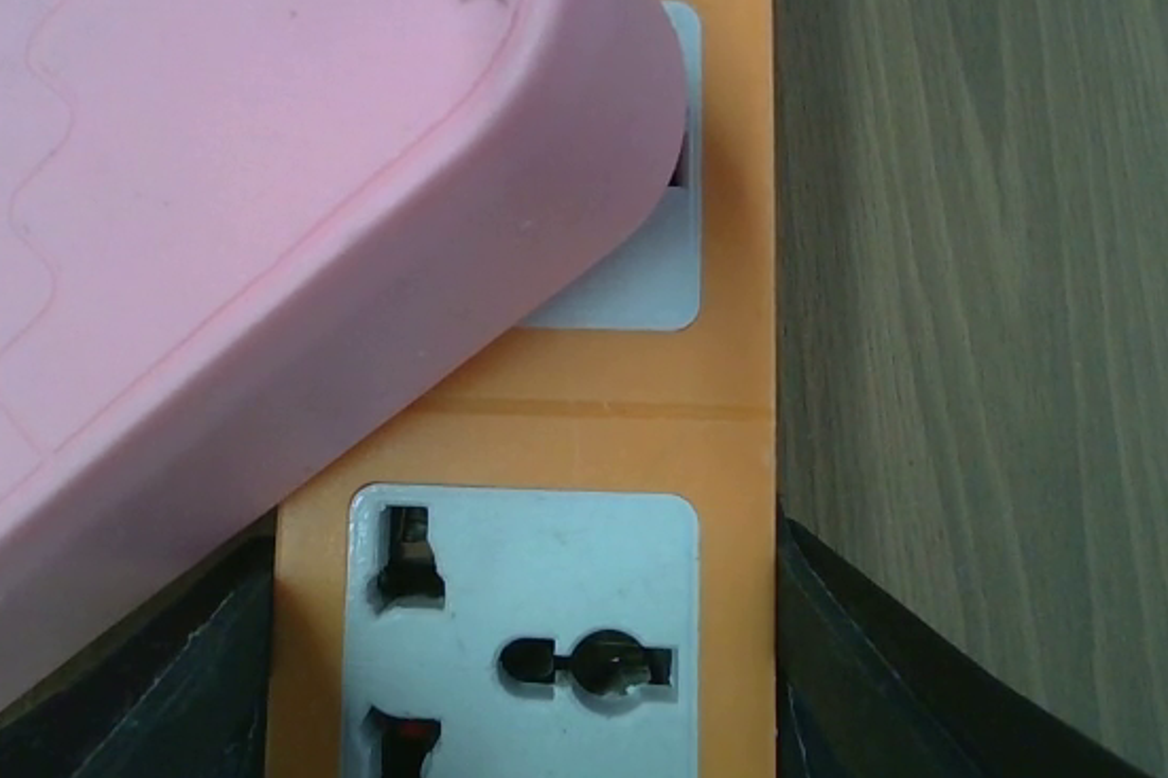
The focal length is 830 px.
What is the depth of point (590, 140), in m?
0.063
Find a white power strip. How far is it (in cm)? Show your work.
Position in the image: (522, 622)
Edge pixels: (346, 640), (696, 645)
Span in the image = √((696 − 346)² + (645 − 640)²) = 350 px
Actual span ≈ 3.4 cm
Distance from the camera = focal length × actual span ÷ span in the image = 830 × 3.4 ÷ 350 = 8.1 cm
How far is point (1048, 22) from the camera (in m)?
0.156
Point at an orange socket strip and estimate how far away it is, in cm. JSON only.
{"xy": [560, 410], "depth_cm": 8.1}
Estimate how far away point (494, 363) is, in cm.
8.2
